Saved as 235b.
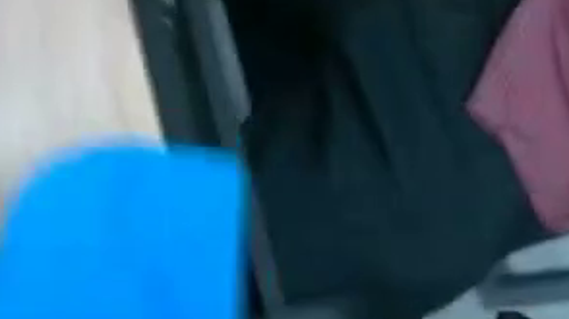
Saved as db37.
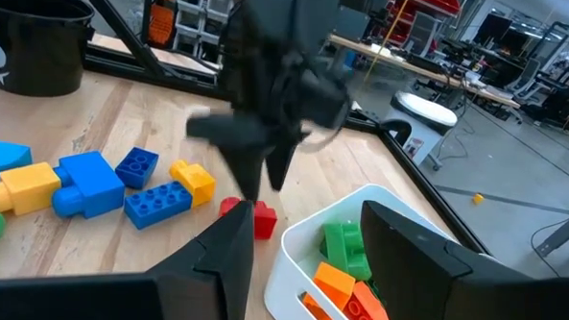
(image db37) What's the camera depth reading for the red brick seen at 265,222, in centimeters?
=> 35.0
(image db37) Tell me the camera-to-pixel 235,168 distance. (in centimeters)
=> 30.5
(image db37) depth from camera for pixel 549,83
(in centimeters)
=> 475.5
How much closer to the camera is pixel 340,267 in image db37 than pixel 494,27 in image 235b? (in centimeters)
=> 14.5
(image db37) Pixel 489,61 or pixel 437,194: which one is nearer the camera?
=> pixel 437,194
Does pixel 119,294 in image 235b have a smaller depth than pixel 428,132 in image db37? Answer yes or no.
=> Yes.
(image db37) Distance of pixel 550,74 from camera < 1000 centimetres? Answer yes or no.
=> Yes.
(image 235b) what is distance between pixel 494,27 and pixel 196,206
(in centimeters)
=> 40.1
